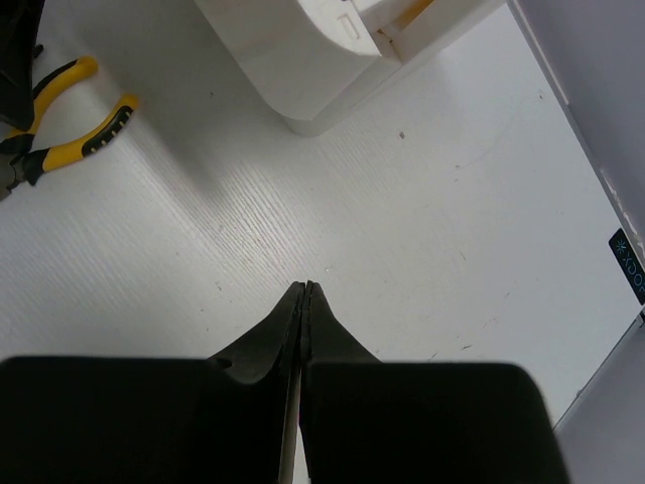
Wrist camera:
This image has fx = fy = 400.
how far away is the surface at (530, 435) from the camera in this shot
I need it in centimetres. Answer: 3.0 cm
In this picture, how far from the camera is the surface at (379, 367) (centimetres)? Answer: 3.4 cm
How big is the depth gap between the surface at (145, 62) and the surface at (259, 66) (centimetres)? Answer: 14.8 cm
